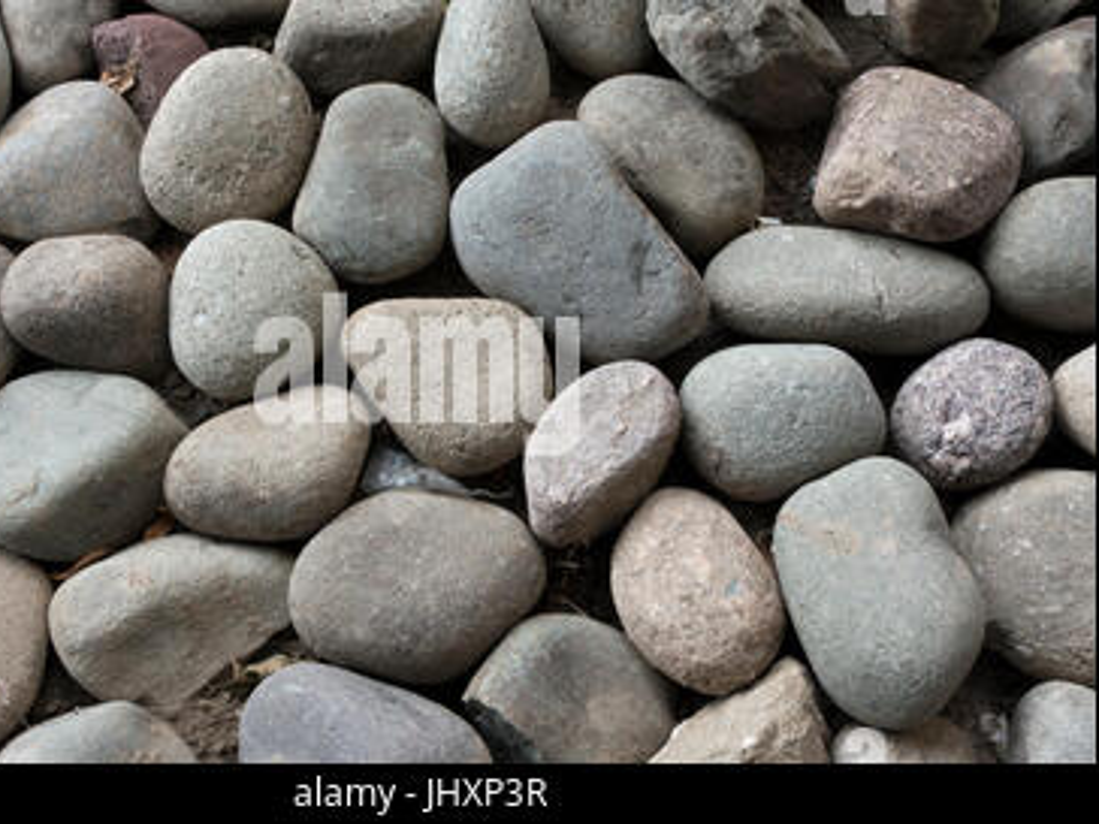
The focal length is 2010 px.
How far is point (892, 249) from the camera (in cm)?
95.7
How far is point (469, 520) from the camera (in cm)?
95.7
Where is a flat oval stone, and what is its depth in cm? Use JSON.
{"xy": [846, 291], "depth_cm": 94.6}
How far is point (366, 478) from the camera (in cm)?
99.3
